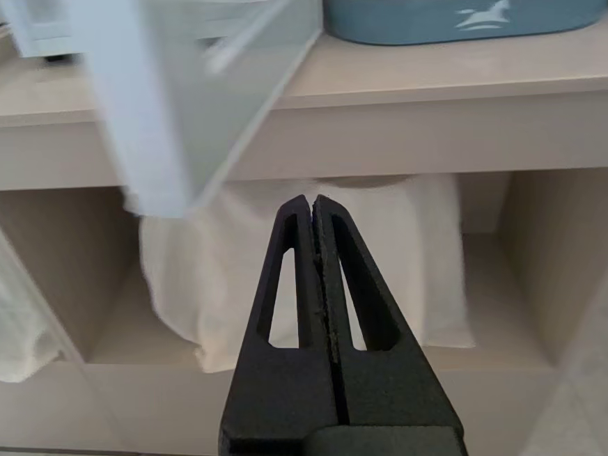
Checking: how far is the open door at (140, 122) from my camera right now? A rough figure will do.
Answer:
0.24 meters
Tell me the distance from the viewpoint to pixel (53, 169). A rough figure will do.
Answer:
0.52 meters
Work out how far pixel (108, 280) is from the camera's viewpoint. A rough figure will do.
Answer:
0.89 meters
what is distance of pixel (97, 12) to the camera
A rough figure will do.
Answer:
0.20 meters
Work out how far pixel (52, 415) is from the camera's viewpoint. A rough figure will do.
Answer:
0.93 meters
